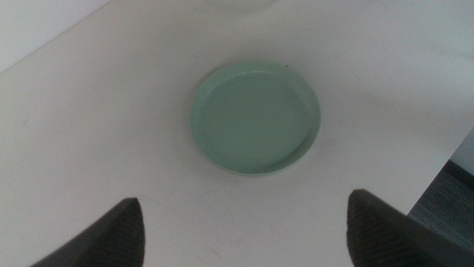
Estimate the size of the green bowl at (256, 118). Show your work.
Physical size ≈ 19.2 cm
Edges: (189, 117), (320, 117)
Apparent size = 320 - 189 = 131 px
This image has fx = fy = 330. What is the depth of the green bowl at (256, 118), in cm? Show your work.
Depth = focal length * physical size / apparent size = 330 * 19.2 / 131 = 48.4 cm
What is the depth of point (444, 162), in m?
0.46
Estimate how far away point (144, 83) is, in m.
0.56
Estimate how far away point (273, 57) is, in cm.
57.1
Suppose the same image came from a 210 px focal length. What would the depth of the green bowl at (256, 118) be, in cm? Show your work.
Depth = focal length * physical size / apparent size = 210 * 19.2 / 131 = 30.8 cm
